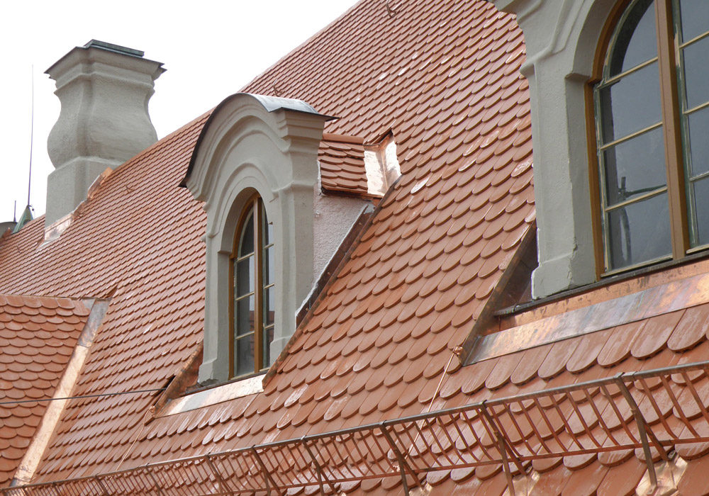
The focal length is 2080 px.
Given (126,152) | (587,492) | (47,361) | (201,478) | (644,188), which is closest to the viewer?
(587,492)

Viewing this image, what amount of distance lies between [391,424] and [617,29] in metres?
2.17

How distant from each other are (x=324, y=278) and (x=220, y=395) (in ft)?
3.89

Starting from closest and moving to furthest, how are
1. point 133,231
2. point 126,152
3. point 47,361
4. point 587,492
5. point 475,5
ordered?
point 587,492, point 475,5, point 47,361, point 133,231, point 126,152

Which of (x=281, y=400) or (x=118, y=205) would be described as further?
(x=118, y=205)

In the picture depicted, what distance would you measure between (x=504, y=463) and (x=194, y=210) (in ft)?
43.3

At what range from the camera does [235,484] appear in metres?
10.8

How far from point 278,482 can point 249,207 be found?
4.86 m

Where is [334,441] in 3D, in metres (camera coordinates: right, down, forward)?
(-0.08, 0.80, 8.61)

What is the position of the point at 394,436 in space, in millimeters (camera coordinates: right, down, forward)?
(180, 848, 9354)

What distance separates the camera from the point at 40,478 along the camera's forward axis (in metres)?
16.9

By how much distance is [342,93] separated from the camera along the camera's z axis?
1754cm

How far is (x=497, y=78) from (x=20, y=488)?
543cm

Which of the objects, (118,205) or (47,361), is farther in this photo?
(118,205)

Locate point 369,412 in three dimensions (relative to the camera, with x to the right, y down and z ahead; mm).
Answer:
(70, 797, 10041)

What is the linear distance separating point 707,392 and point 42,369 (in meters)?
13.3

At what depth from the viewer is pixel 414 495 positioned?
857 cm

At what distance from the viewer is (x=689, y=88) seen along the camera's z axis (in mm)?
8019

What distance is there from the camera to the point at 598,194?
878 cm

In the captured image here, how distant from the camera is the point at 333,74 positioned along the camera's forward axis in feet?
61.4

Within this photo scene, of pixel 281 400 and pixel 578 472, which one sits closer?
pixel 578 472

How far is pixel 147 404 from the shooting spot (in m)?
15.3

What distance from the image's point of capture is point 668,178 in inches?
311
